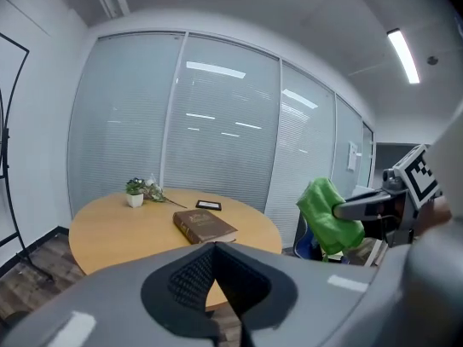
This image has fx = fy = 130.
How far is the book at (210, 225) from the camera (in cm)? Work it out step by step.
True size ≈ 18.6 cm
Edges: (179, 227), (229, 224)
Apparent size = √((229 - 179)² + (227 - 224)²) = 50 px
Distance from the camera = focal length × true size / apparent size = 130 × 18.6 / 50 = 48.4 cm
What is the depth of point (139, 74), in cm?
88.4
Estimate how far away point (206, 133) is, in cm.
111.0
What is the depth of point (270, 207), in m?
1.361
